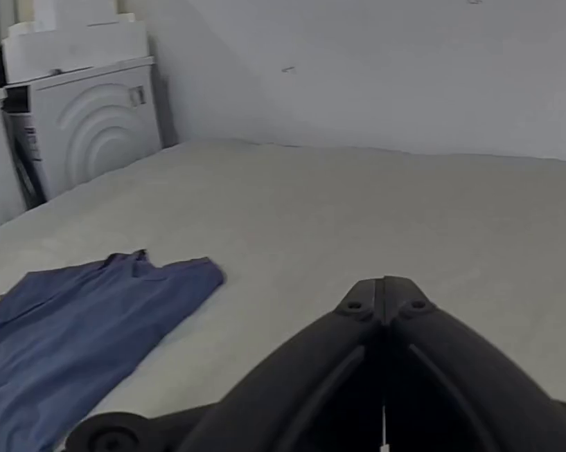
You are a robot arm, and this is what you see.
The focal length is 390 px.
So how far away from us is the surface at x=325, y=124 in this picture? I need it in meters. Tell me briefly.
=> The surface at x=325, y=124 is at a depth of 1.324 m.
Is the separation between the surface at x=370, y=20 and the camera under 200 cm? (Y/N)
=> Y.
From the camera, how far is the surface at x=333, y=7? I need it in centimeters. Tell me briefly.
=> Measured from the camera, the surface at x=333, y=7 is 111.5 cm away.
